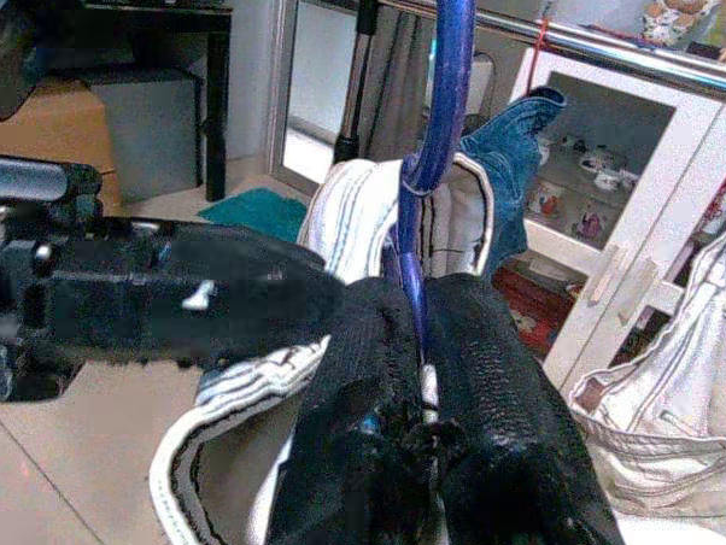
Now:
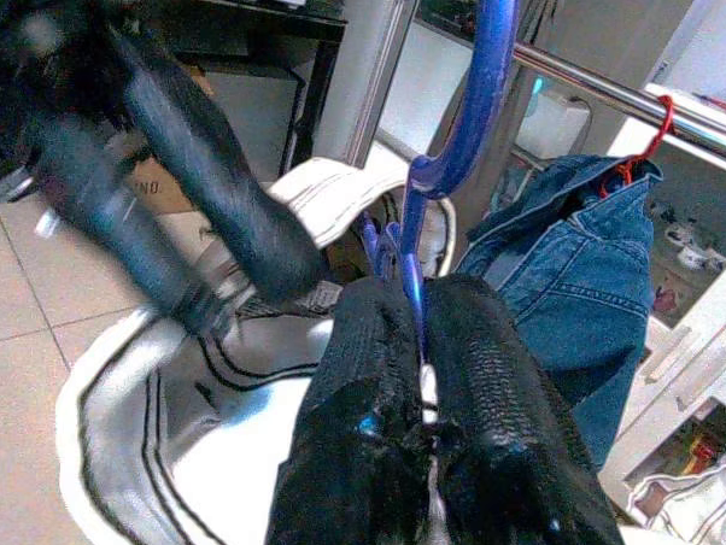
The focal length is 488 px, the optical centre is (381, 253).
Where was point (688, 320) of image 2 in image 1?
[614, 239]
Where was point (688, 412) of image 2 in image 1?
[629, 326]
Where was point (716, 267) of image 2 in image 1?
[630, 184]
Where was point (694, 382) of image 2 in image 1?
[630, 296]
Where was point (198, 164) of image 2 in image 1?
moved
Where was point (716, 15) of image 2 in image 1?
out of view
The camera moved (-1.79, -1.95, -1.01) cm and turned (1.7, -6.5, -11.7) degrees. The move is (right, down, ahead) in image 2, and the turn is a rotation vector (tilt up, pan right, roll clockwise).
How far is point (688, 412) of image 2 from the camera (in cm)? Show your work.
Match in image 1: (629, 326)
Lens distortion: small
Corrected for the turn = (629, 326) rotated by (-1.7, 6.5, 11.7) degrees = (681, 405)
Parallax in x = 681 − 688 = -7 px, too small to triangulate
Depth by eye ≈ 87.1 cm
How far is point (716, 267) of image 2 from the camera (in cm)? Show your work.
Match in image 1: (630, 184)
Lens distortion: small
Corrected for the turn = (630, 184) rotated by (-1.7, 6.5, 11.7) degrees = (712, 256)
Parallax in y = 256 − 267 = -11 px
Pixels from centre = 256 − 253 = 3 px
Depth = (focal length × move down − pixels from centre × move ahead) / parallax = (488 × (-1.95) − 3 × (-1.01)) / (-11) = (-951.6 − (-3.03)) / (-11) = -948.57 / (-11) = 86.2 cm
